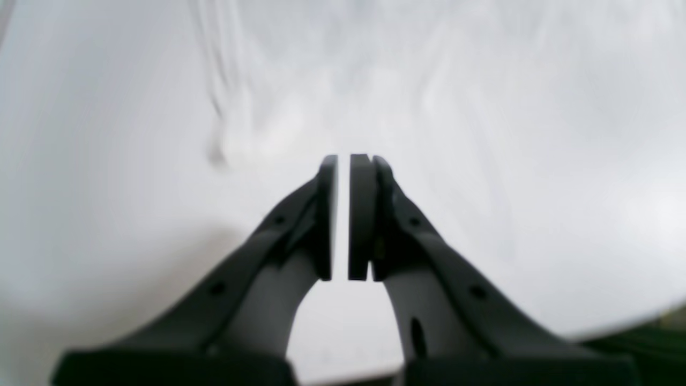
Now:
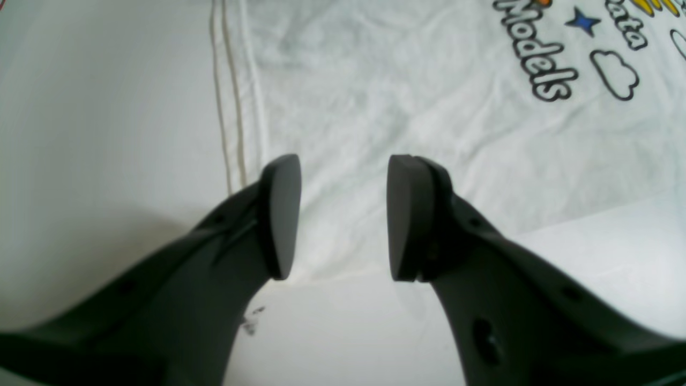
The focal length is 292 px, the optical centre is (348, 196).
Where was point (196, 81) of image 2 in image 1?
out of view
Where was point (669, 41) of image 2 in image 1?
out of view
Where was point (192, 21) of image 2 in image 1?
out of view
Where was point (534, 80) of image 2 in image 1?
out of view
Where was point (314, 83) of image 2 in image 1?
out of view
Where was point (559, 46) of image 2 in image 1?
out of view
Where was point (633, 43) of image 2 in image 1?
out of view
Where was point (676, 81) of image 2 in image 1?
out of view
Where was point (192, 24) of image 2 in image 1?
out of view
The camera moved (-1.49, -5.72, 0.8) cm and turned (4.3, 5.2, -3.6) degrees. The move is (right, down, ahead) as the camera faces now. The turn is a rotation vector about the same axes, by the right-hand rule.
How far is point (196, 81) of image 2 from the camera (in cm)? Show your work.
In image 1: out of view, so can't triangulate
Depth ≈ 15.0 cm
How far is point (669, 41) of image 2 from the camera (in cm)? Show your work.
In image 1: out of view, so can't triangulate
Depth ≈ 14.5 cm
